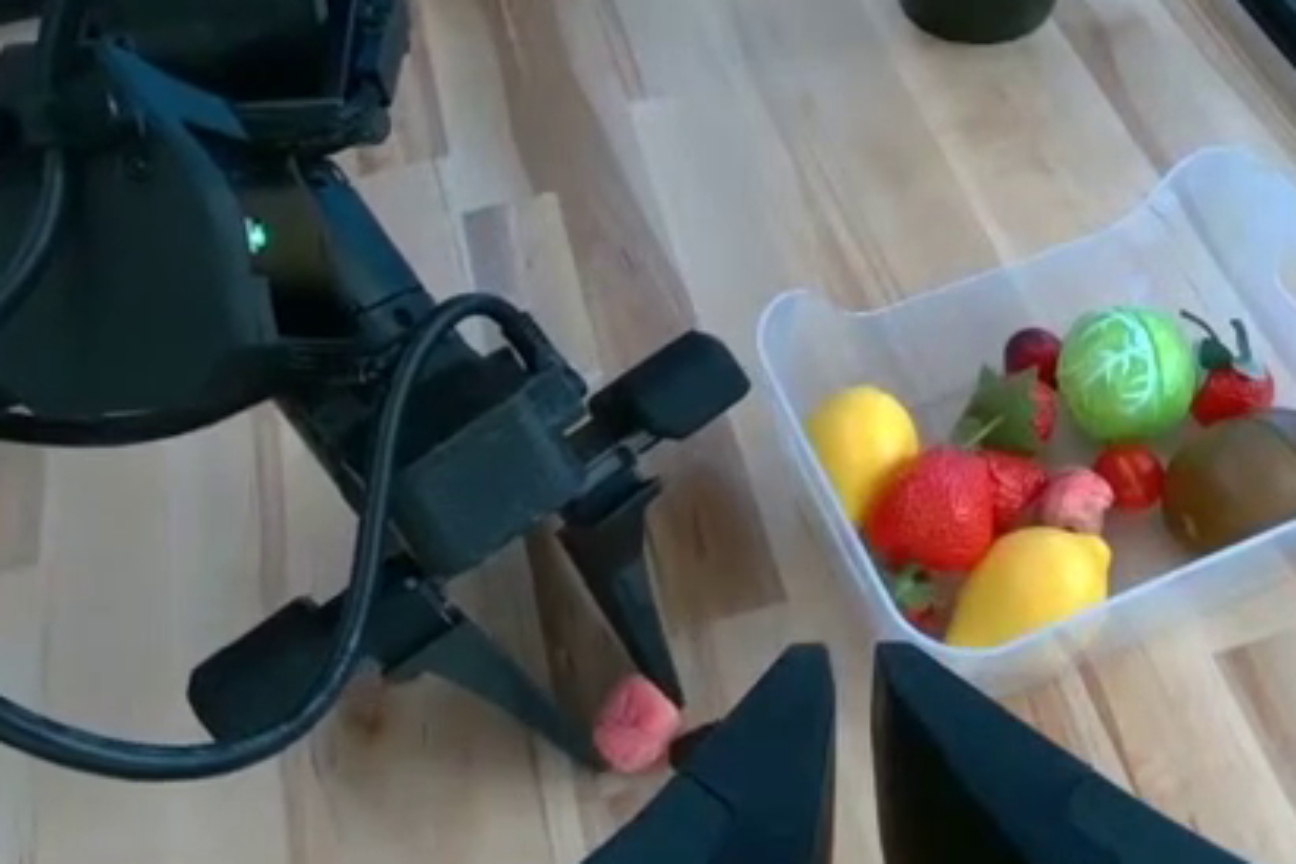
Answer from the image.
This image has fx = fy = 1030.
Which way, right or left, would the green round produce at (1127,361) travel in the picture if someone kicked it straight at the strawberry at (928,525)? left
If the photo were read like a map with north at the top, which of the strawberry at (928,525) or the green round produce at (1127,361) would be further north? the green round produce
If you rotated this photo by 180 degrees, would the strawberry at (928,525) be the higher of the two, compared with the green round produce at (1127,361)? yes
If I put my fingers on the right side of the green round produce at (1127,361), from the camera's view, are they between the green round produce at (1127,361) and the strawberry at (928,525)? no
